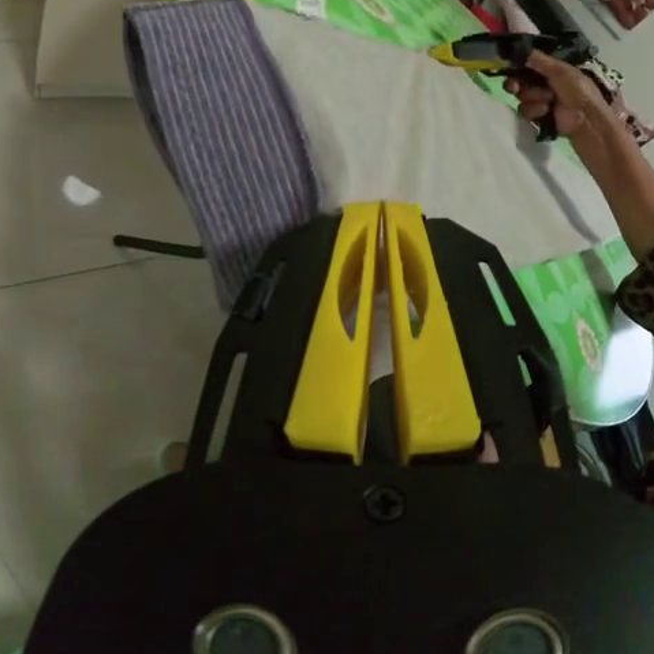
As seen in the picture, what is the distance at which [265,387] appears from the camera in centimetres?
7.8

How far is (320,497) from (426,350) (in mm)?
37

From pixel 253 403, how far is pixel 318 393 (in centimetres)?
1.3

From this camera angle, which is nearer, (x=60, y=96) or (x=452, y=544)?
(x=452, y=544)

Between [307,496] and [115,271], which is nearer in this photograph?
[307,496]

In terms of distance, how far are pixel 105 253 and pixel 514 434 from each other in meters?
1.14

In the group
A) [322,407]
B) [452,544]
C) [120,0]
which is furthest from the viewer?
[120,0]

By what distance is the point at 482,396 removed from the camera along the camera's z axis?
0.236ft

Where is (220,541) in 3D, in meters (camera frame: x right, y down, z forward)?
(-0.016, 0.033, 0.055)

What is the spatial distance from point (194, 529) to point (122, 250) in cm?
113.2

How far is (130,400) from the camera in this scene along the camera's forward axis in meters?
0.92

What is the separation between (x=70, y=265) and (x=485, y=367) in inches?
43.56

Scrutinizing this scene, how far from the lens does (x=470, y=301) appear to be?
0.09m

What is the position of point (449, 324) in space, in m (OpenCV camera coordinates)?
(0.027, 0.000, 0.083)

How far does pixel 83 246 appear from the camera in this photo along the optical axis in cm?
94.2

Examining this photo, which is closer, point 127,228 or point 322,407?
point 322,407

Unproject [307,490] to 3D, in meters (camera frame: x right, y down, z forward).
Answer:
(-0.003, 0.026, 0.059)

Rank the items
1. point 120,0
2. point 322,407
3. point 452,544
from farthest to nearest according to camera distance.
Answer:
point 120,0 > point 322,407 > point 452,544

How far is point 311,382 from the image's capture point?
0.256ft

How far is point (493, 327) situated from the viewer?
3.20 inches

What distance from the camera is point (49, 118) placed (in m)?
0.94

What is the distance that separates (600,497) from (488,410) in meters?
0.03

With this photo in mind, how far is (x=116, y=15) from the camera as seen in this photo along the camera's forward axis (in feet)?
2.67
